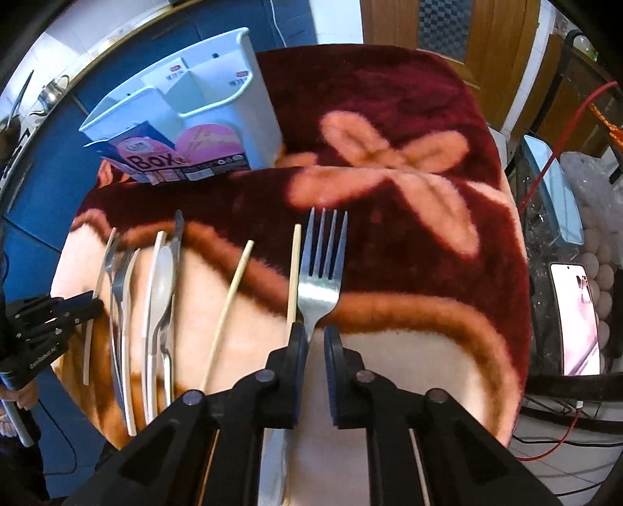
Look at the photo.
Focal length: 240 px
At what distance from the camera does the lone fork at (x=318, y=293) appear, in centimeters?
Roughly 13.8 centimeters from the viewpoint.

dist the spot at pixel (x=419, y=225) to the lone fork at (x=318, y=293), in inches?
That's roughly 3.1 inches.

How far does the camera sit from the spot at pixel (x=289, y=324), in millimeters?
It's 136 millimeters away.

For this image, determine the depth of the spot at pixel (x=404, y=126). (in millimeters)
181 millimeters.

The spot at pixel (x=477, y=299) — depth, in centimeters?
That's 12.2 centimeters.

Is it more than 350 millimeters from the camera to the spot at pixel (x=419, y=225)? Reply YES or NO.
NO

